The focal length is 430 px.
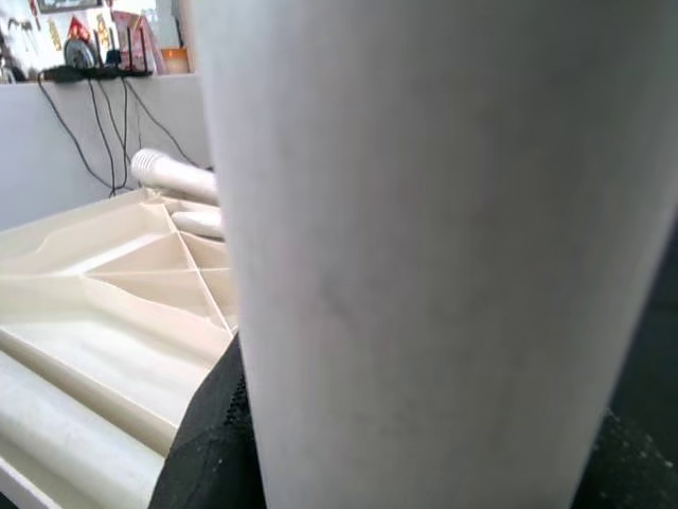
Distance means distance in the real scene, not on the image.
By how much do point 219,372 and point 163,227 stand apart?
17.26 inches

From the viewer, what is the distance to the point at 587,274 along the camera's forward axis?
43 mm

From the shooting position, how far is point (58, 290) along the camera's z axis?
1.089 feet

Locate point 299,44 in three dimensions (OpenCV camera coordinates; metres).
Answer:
(-0.003, -0.017, 0.034)

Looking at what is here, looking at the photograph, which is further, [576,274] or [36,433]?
[36,433]

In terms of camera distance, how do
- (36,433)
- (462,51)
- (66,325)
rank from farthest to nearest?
(66,325) → (36,433) → (462,51)

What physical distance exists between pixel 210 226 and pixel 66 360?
0.718ft

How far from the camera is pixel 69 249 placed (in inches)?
16.12

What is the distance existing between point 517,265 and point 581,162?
0.01m

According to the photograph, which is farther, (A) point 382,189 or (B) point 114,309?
(B) point 114,309

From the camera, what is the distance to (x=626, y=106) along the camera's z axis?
0.118ft

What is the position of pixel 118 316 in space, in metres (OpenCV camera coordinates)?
(-0.157, 0.047, 0.314)

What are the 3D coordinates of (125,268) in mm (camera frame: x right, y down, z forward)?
(-188, 15, 389)

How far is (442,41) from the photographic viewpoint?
3.3cm

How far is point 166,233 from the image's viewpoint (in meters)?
0.46

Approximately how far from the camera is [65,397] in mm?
241

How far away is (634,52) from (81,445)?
257 mm

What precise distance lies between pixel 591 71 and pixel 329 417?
0.144ft

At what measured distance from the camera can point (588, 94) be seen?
0.04 meters

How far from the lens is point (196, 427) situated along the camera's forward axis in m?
0.06

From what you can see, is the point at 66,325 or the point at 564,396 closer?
the point at 564,396

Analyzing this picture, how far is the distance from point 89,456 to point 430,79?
243 millimetres

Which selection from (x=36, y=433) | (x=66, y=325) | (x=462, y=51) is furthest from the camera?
(x=66, y=325)
